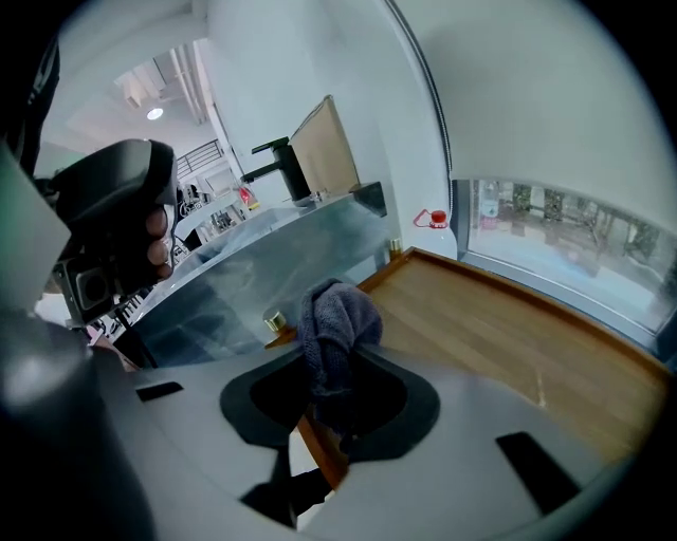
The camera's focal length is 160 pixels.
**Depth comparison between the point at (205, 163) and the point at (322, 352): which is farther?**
the point at (205, 163)

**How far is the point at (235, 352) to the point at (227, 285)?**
117 mm

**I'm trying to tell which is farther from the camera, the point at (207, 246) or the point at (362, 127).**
the point at (207, 246)

